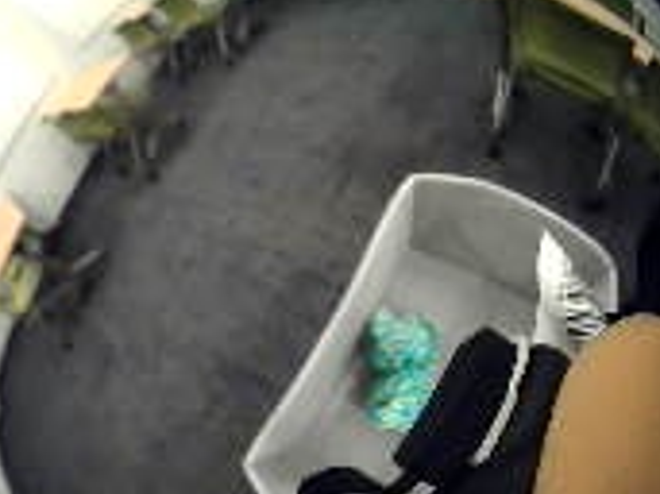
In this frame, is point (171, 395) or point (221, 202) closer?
point (171, 395)

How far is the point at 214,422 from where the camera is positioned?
3.594 feet

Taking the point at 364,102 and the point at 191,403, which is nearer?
the point at 191,403

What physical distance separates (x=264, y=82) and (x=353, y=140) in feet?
3.07

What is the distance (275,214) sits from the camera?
4.920 ft

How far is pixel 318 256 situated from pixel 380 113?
2.806 ft

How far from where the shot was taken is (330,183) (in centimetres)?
150.4

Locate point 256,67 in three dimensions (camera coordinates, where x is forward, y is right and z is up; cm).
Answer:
(215.2, -44.1, 140.6)

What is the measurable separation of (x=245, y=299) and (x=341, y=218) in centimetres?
56.8

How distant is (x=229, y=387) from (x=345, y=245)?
793 millimetres

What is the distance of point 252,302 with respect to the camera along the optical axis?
1.31 metres

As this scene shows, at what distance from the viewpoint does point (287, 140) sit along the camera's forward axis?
1705 mm

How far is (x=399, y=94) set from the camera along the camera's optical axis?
1.64 m

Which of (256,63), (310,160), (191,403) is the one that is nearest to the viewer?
(191,403)

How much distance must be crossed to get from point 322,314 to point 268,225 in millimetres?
527

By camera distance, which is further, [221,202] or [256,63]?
[256,63]

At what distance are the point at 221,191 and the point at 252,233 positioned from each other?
0.40m

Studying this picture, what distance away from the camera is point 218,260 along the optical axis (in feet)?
4.78

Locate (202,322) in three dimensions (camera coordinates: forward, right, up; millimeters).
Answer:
(1322, -592, -362)

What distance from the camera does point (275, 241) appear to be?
142.9 centimetres

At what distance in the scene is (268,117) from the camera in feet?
6.05

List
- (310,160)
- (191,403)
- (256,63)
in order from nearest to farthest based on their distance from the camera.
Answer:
(191,403) < (310,160) < (256,63)

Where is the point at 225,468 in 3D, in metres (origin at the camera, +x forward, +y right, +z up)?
(1.003, -0.354, -0.938)
